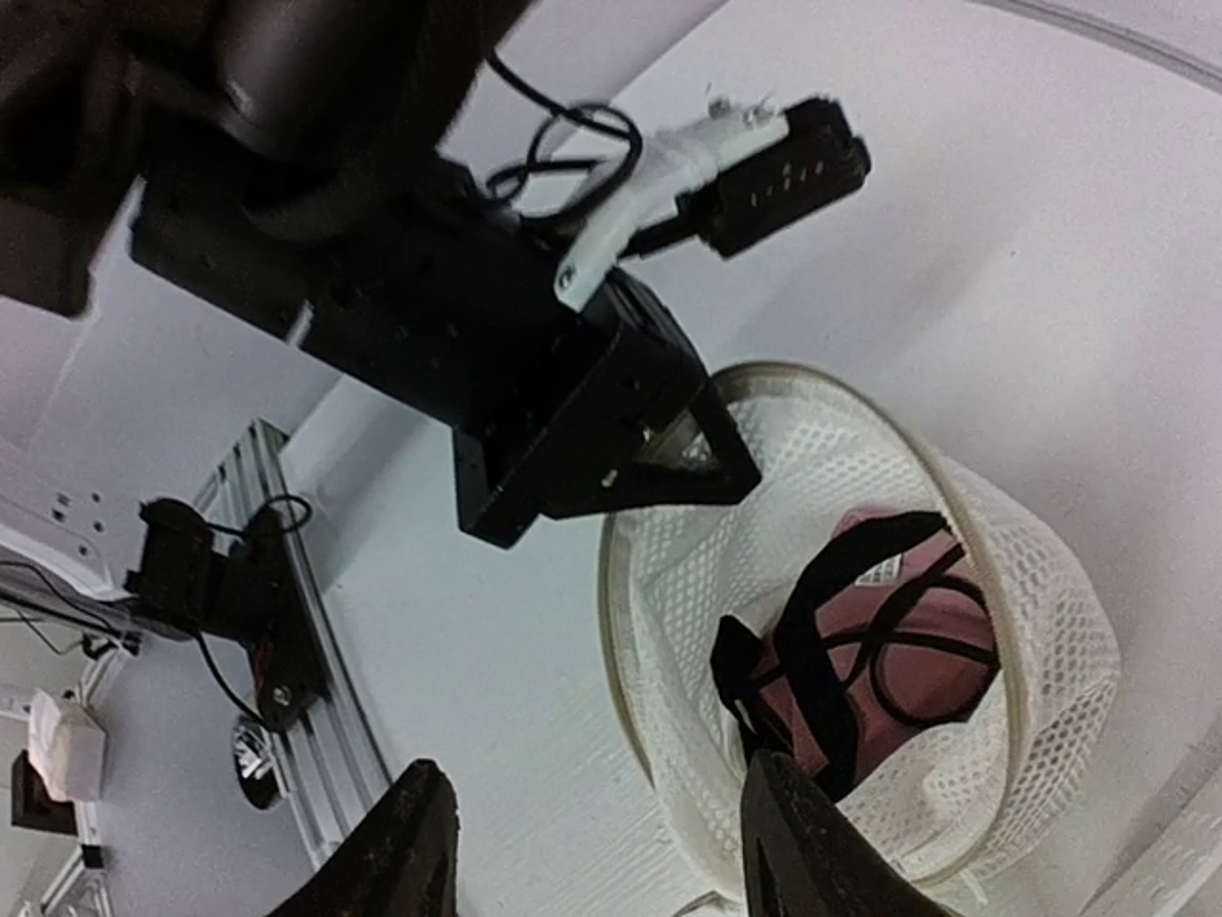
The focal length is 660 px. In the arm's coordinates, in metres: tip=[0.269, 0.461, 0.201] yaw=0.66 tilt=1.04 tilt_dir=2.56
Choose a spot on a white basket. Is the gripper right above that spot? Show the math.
White basket: at (974, 791)
Spot straight below the gripper: (831, 772)
Error right in the picture ≈ 0.058 m
Error up in the picture ≈ -0.011 m
Picture right, in the arm's axes = (cos(yaw), sin(yaw)) = (cos(0.66), sin(0.66)) = (0.790, 0.613)
Picture up, in the arm's axes = (-sin(yaw), cos(yaw)) = (-0.613, 0.790)
Move = error right × picture right + error up × picture up = 0.058 × (0.790, 0.613) + (-0.011) × (-0.613, 0.790) = (0.053, 0.027) m
Goal = tip + move = (0.269, 0.461) + (0.053, 0.027) = (0.322, 0.488) m
Distance to move = √(0.053² + 0.027²) = 0.059 m
Lined up (within 0.02 m)? 0.059 ≥ 0.02, so no
